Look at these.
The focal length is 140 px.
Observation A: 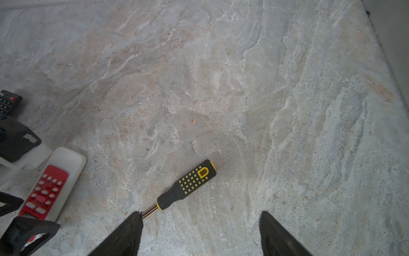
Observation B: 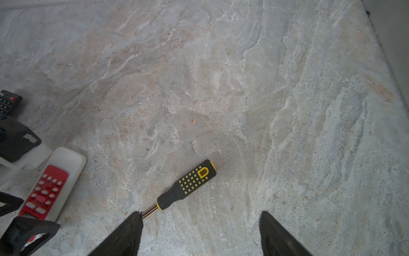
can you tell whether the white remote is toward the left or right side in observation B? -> Left.
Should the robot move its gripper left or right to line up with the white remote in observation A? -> Left.
